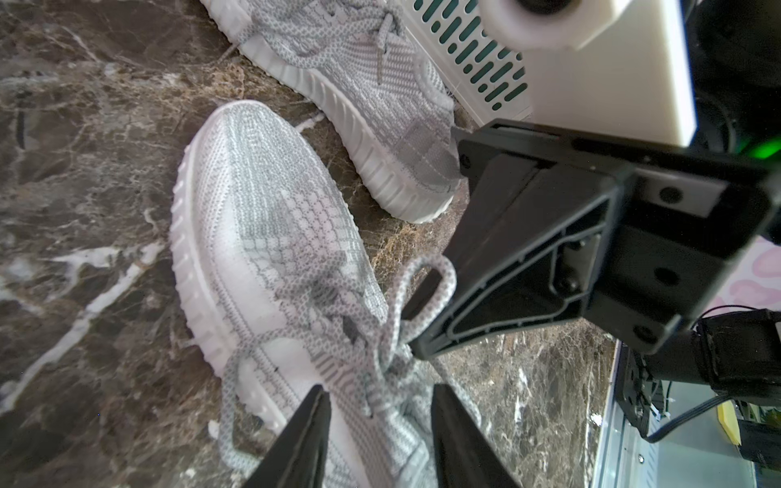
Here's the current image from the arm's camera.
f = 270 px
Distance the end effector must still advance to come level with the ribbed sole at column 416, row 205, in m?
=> Approximately 0.120 meters.
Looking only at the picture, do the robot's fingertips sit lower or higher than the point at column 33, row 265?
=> Lower.
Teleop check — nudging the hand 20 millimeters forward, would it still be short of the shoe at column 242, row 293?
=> Yes.
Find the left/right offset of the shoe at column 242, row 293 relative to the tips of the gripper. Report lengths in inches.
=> Left 2.5 inches.
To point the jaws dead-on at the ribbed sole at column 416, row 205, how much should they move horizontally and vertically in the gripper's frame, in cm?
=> Right 2.4 centimeters and up 2.3 centimeters.
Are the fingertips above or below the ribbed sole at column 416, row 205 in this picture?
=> Below.
